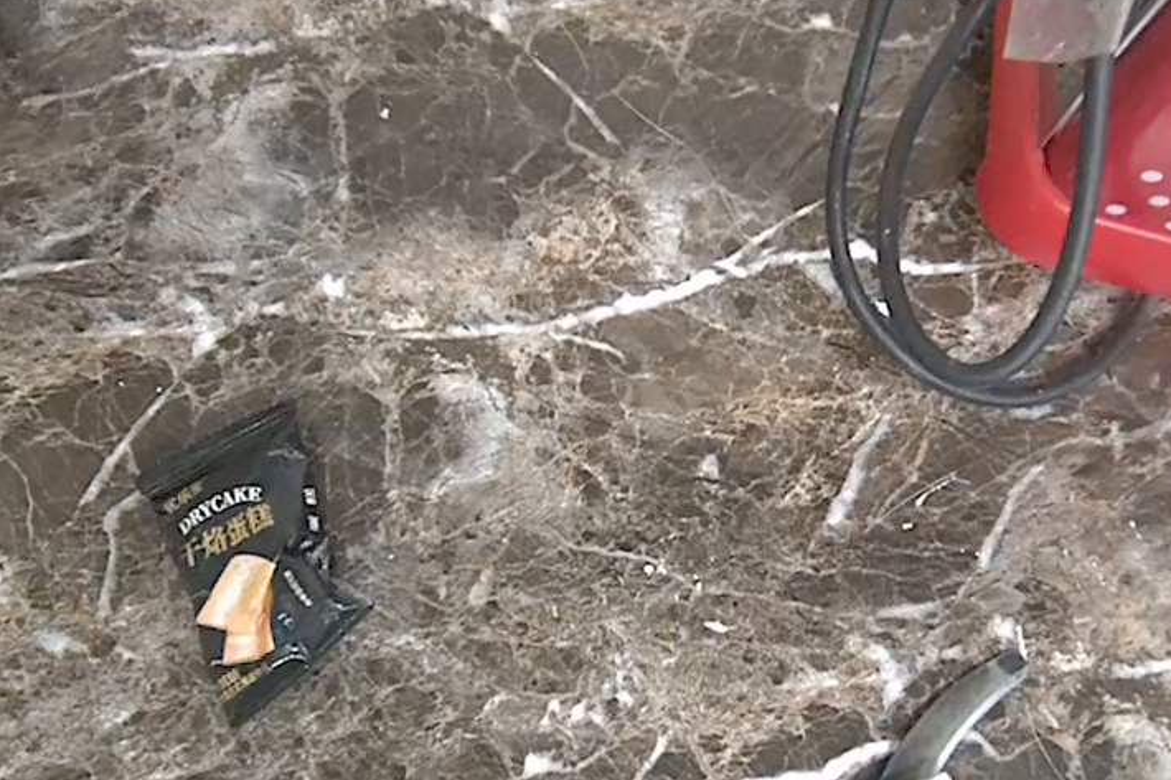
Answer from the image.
Q1. Is a leftward sweep from the image centre the one that risks meeting the small black snack packet at column 235, row 495?
A1. yes

Q2. Counting pixel columns from the left edge, does the small black snack packet at column 235, row 495 come after the middle column?
A2. no

